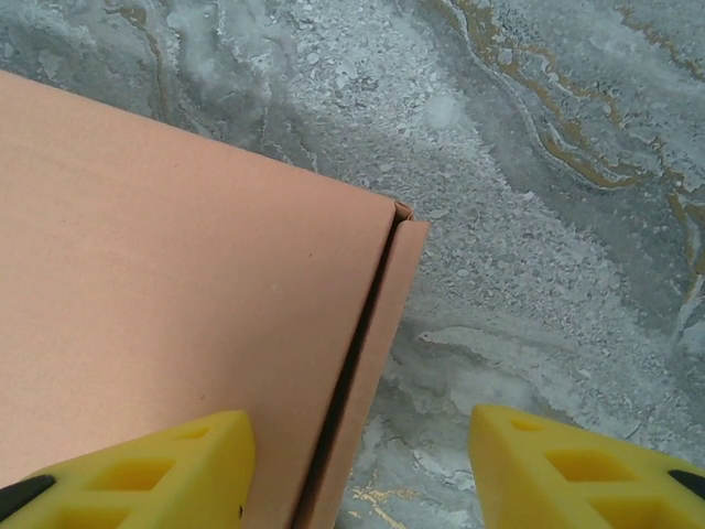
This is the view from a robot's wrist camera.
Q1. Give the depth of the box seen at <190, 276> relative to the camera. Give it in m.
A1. roughly 0.100 metres

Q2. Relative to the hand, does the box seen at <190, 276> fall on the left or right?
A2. left

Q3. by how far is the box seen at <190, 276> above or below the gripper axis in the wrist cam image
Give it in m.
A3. up 0.027 metres

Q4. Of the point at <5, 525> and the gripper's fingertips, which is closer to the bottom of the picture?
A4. the point at <5, 525>

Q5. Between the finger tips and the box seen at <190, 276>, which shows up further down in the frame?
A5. the finger tips

